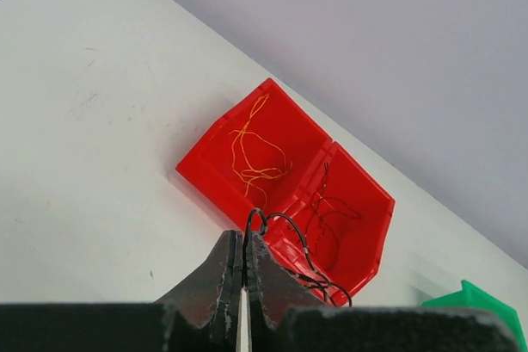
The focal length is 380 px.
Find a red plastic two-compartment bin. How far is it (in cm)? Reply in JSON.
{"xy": [266, 162], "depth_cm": 51.5}
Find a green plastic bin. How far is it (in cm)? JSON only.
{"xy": [473, 298], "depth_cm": 50.0}
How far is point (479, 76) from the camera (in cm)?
58.1
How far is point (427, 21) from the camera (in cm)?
54.5
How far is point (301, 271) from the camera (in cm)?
41.0
